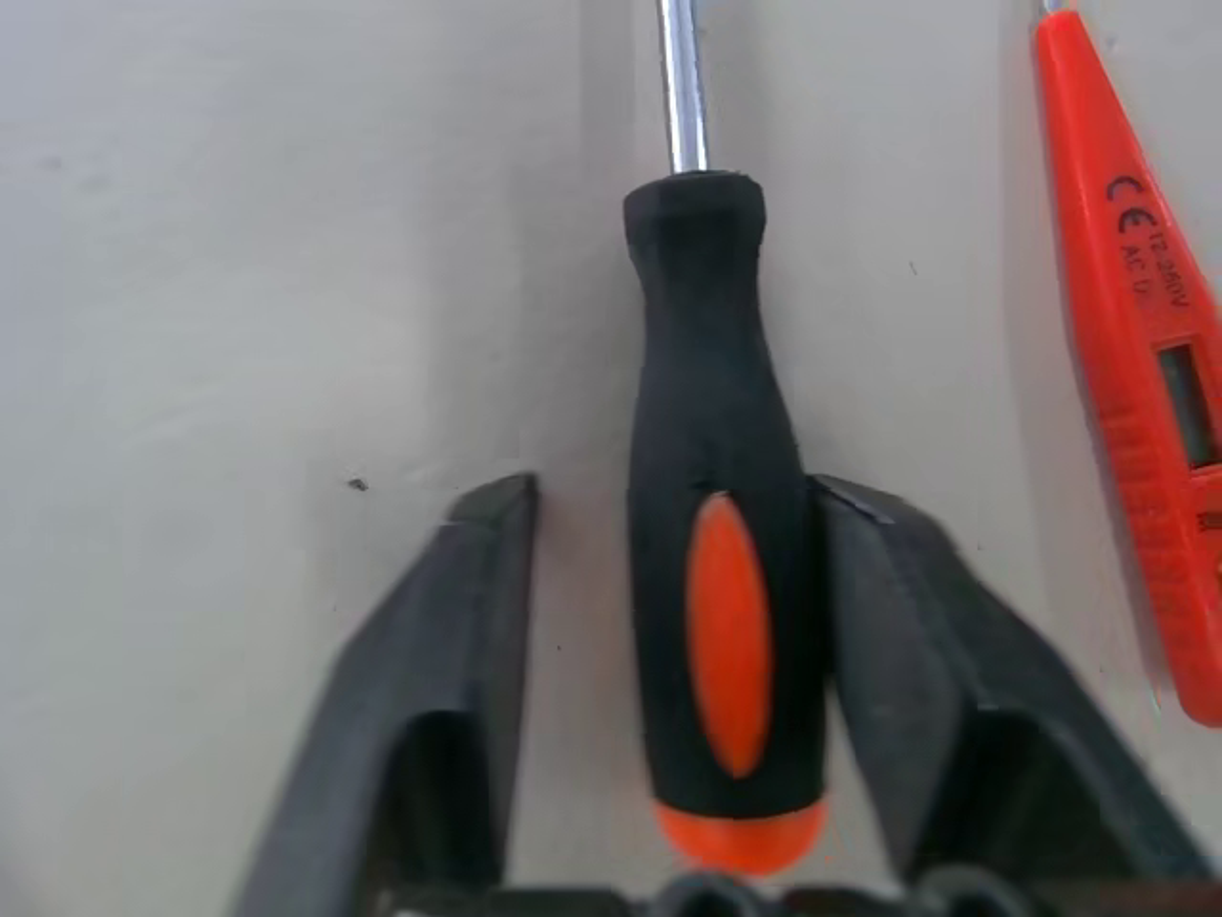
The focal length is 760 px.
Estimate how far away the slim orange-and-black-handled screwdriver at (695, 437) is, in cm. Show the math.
Actual size ~ 1.9 cm
Endpoints: (633, 443), (790, 429)
Size in pixels = sqrt((790 - 633)**2 + (443 - 429)**2) = 158 px
Depth = focal length * actual size / size in pixels = 760 * 1.9 / 158 = 9.1 cm
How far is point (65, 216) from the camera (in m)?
0.10
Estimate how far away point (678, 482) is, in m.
0.09
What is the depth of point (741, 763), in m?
0.09
